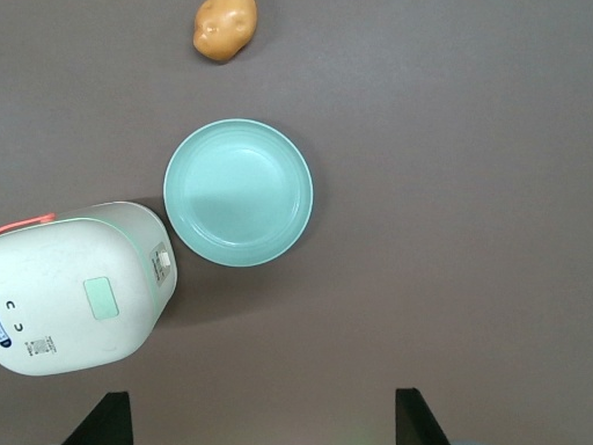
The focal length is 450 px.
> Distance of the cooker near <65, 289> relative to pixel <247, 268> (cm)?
Around 25.2 centimetres.
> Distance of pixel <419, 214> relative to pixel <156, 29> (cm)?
Around 43.1 centimetres.
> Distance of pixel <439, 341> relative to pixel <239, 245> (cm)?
Around 33.7 centimetres.
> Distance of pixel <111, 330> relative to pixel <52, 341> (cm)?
Around 6.4 centimetres.
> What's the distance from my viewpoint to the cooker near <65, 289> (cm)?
Close to 45.5 centimetres.
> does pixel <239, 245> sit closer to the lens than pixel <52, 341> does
No
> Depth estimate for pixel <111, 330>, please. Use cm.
The depth is 46.8 centimetres.
